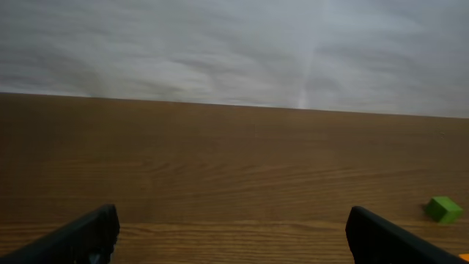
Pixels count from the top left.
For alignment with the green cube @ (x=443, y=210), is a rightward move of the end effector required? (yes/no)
yes
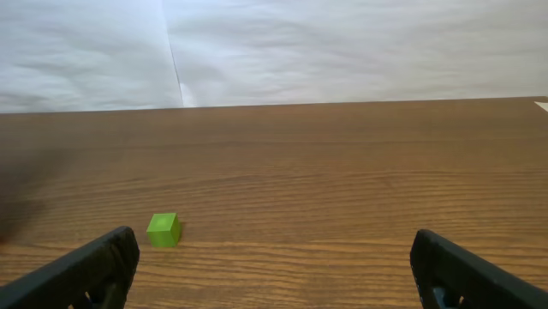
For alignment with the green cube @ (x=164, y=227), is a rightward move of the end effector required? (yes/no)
no
